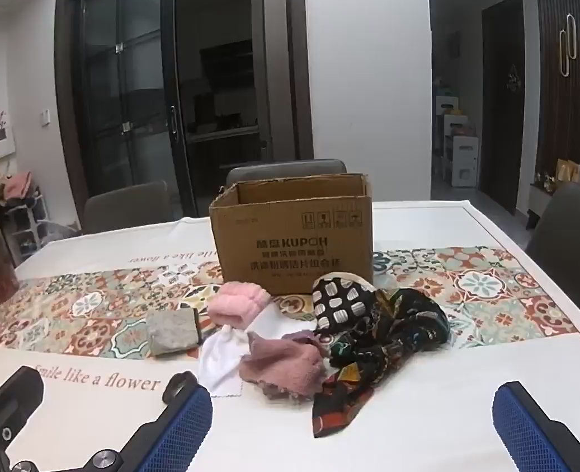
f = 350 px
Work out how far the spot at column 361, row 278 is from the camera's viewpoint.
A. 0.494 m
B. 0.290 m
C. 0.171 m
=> A.
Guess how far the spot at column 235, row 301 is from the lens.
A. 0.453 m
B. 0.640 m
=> A.
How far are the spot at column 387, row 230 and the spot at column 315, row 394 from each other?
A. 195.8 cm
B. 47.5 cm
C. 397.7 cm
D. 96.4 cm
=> B.
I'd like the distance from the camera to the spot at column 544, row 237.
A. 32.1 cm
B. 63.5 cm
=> B.
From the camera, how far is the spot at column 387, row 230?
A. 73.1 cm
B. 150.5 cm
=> A.
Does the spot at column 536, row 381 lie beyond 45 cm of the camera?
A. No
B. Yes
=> A.
